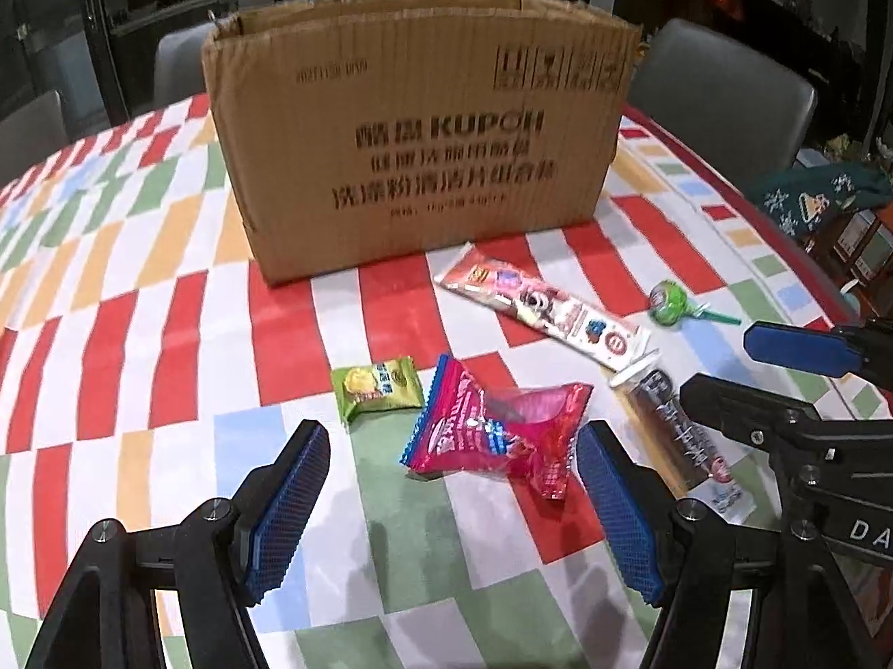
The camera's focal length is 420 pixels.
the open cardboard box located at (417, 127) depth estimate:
19.5 cm.
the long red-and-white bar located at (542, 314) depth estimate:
22.9 cm.
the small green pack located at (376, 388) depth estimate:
18.9 cm.
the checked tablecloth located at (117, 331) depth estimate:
21.8 cm.
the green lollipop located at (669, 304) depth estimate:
22.6 cm.
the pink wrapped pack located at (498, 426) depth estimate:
16.4 cm.
